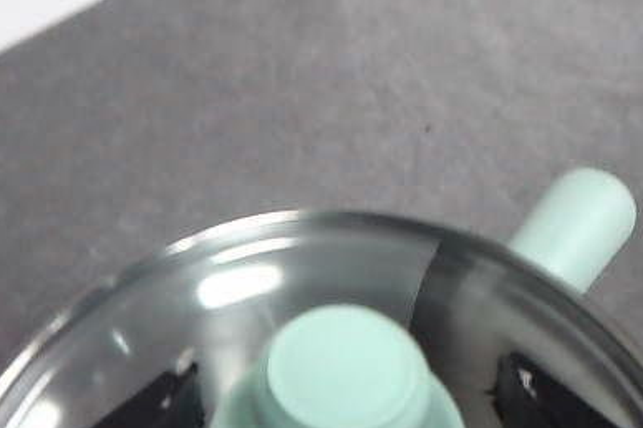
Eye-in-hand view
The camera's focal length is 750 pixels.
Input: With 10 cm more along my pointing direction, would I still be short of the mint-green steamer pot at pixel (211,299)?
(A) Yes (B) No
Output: B
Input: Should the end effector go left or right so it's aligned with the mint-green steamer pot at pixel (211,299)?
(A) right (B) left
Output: B
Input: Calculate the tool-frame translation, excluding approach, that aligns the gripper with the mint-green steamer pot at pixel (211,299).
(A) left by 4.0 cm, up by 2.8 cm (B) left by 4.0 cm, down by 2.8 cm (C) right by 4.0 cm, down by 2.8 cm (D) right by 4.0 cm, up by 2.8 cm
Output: B
